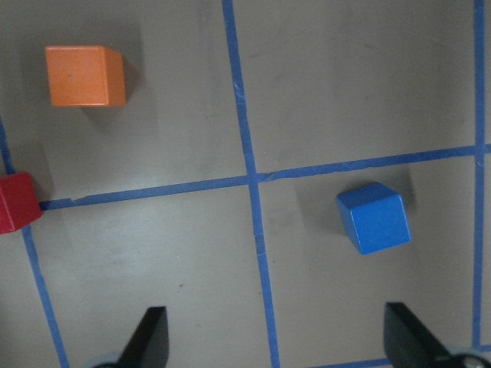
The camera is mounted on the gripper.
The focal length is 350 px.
From the wrist cam's point of view, where is the red block relative to the gripper's aim, horizontally and vertically?
[A] left 9.2 inches / up 0.8 inches [B] right 9.2 inches / up 0.8 inches
Answer: A
how much further forward from fingertips to the red block
[A] 3.8 inches [B] 14.2 inches [C] 7.3 inches [D] 1.9 inches
Answer: C
